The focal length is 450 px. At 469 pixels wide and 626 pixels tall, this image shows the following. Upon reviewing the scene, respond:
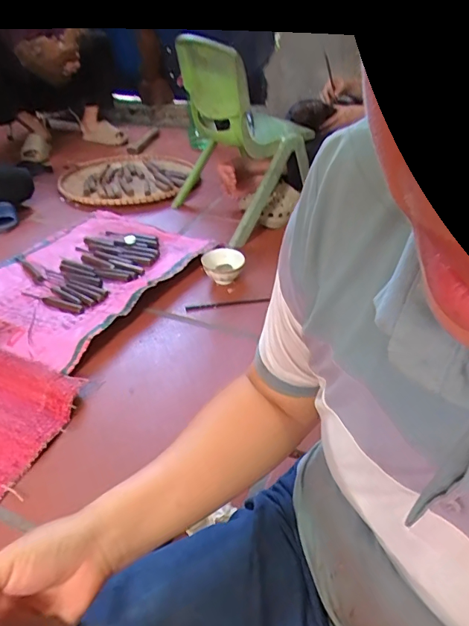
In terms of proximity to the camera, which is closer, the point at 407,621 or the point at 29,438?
the point at 407,621

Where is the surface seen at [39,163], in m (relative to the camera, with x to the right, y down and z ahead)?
(-0.749, -0.572, 1.725)

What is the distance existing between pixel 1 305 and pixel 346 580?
959 millimetres

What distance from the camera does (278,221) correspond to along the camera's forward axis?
52.40 inches

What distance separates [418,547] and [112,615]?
24.7 cm

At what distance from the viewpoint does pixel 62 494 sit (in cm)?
70.5

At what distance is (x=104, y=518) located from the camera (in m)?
0.33

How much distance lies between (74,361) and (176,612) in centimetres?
59.0

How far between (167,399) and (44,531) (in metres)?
0.54

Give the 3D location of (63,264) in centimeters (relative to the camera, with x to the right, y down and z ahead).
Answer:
(-44.4, -12.7, 117.1)

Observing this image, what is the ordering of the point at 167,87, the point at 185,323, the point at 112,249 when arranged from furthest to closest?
1. the point at 167,87
2. the point at 112,249
3. the point at 185,323

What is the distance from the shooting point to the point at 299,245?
0.30 metres

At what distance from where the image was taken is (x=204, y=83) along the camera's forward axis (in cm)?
119.9

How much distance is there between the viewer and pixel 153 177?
1.63 meters

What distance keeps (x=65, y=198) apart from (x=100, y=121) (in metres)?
0.78

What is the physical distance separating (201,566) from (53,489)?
40.0 cm

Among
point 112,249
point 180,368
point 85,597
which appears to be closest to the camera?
point 85,597

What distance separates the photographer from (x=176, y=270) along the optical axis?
1.10 meters

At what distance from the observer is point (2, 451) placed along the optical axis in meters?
0.73

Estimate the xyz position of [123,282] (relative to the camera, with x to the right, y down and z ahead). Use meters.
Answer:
(-0.271, -0.073, 1.095)

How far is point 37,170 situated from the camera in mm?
1700

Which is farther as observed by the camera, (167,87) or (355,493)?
(167,87)

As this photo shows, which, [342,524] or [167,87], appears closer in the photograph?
[342,524]
